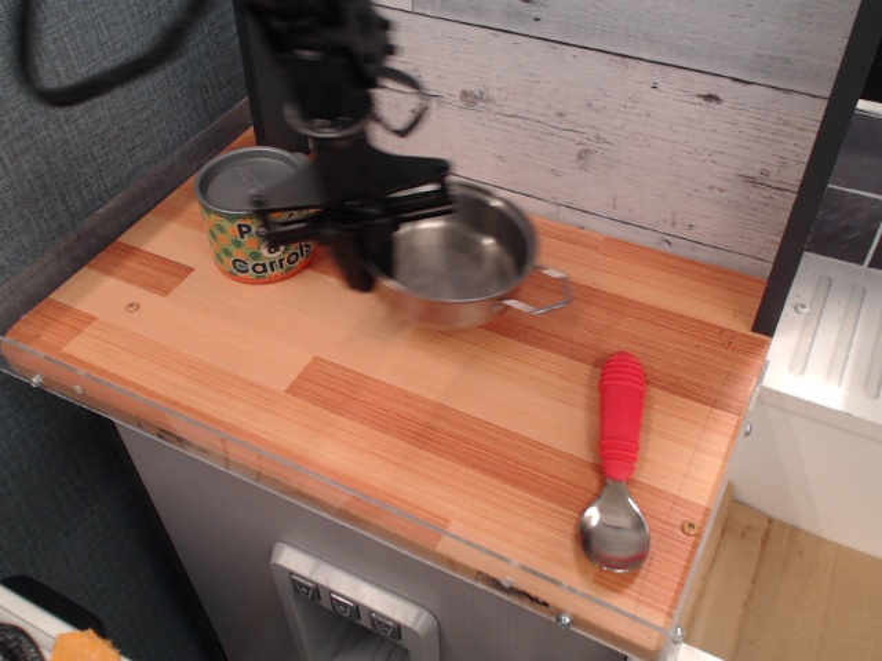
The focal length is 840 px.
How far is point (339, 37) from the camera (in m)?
0.355
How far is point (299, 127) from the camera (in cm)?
37.4
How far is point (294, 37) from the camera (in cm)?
35.9
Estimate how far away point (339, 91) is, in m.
0.361
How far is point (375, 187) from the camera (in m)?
0.407
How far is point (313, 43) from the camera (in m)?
0.354
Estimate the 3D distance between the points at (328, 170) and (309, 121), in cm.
2.7
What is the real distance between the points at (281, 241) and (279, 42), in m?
0.104
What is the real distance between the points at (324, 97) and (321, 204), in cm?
6.1
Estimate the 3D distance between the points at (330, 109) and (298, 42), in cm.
3.1
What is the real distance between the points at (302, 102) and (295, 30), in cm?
3.0
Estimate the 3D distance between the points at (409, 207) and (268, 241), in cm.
7.5
